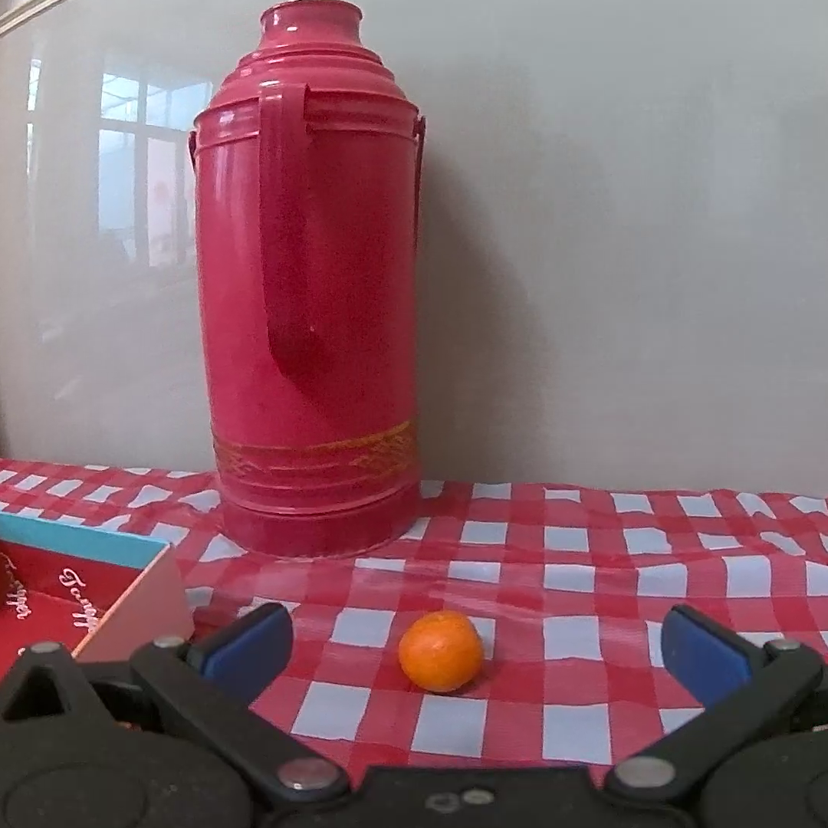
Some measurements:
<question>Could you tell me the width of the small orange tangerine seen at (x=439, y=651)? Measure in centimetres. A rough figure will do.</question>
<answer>4</answer>
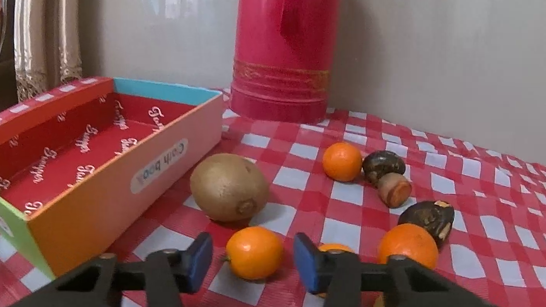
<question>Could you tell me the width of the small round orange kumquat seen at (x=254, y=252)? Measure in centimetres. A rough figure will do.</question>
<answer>3</answer>
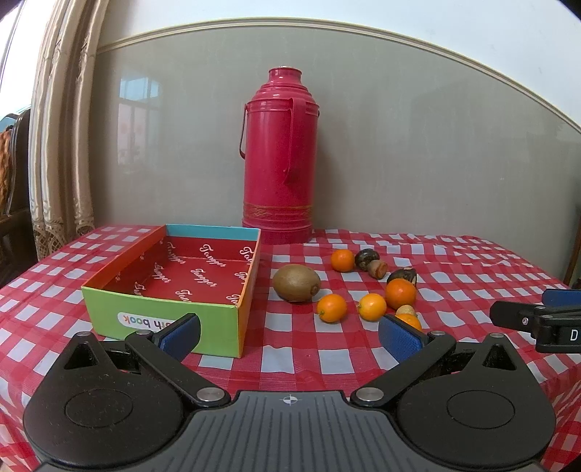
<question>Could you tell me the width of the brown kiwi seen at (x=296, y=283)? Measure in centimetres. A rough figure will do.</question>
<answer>6</answer>
